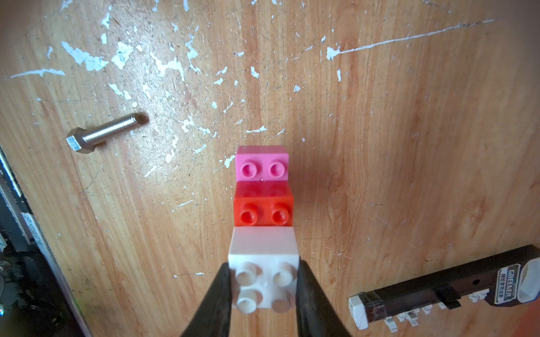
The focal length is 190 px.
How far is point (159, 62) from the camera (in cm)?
17.9
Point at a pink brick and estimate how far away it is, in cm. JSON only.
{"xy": [261, 162], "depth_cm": 10.8}
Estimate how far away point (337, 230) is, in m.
0.25
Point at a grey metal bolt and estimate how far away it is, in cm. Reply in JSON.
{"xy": [81, 138], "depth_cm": 18.2}
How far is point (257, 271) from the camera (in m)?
0.09
